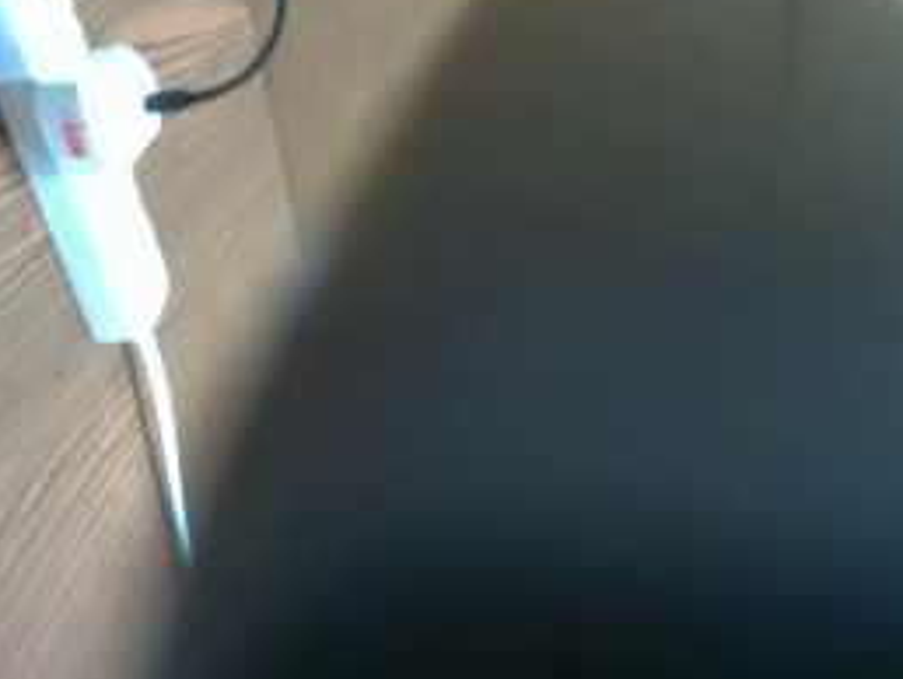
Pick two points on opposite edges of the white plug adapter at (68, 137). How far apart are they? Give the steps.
Real span ≈ 6.5 cm
Edge pixels: (18, 159), (144, 107)
Span in pixels = √((144 − 18)² + (159 − 107)²) = 136 px
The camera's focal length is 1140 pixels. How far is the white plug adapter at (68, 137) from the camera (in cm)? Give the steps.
Depth = focal length × real span ÷ span in pixels = 1140 × 6.5 ÷ 136 = 54.5 cm
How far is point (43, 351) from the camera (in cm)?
55.5
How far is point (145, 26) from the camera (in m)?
0.683
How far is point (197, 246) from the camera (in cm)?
74.2
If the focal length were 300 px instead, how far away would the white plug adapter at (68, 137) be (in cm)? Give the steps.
Depth = focal length × real span ÷ span in pixels = 300 × 6.5 ÷ 136 = 14.3 cm
